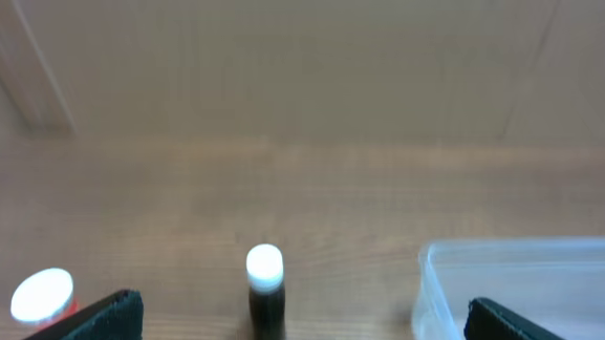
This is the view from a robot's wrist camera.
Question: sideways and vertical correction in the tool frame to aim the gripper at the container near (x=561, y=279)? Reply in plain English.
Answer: Aligning the claw with the container near (x=561, y=279) in the gripper's frame takes 26.5 cm right and 16.3 cm down.

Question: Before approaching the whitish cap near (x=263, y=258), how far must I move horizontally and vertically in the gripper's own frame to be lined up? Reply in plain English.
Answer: The sideways and vertical offset from the gripper's axis to the whitish cap near (x=263, y=258) is 3.3 cm left and 10.2 cm down.

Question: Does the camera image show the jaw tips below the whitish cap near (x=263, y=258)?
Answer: Yes.

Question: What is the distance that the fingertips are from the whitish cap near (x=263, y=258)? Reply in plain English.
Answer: From the fingertips, the distance to the whitish cap near (x=263, y=258) comes to 19.0 cm.

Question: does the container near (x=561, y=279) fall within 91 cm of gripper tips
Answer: Yes

